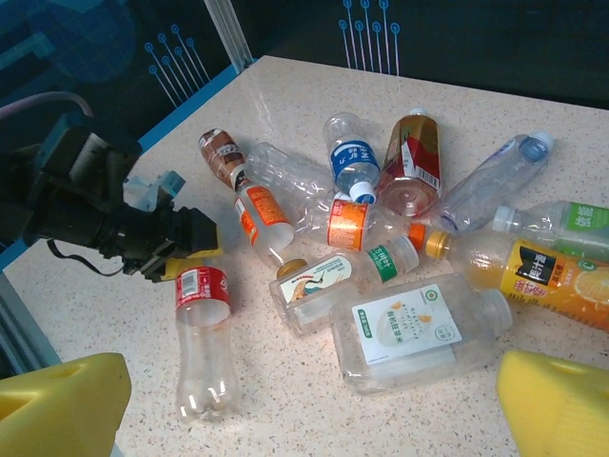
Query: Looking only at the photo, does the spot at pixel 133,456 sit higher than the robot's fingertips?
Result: No.
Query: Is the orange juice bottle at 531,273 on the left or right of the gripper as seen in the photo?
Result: The orange juice bottle at 531,273? right.
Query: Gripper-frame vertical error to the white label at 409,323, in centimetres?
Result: The up/down move of the end effector in its own frame that lines it up with the white label at 409,323 is 15.6 centimetres down.
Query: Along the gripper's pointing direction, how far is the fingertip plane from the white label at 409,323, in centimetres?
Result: Around 20.4 centimetres to go.
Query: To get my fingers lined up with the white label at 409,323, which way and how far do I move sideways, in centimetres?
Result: Roughly 9.4 centimetres right for the white label at 409,323.
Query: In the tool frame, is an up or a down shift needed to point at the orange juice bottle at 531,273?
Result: For pointing at the orange juice bottle at 531,273, the required vertical shift in the gripper's frame is down.
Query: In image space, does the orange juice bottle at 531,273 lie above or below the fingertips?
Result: In the photo, the orange juice bottle at 531,273 is above the fingertips.
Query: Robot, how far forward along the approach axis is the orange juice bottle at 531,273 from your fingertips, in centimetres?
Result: Close to 21.8 centimetres.
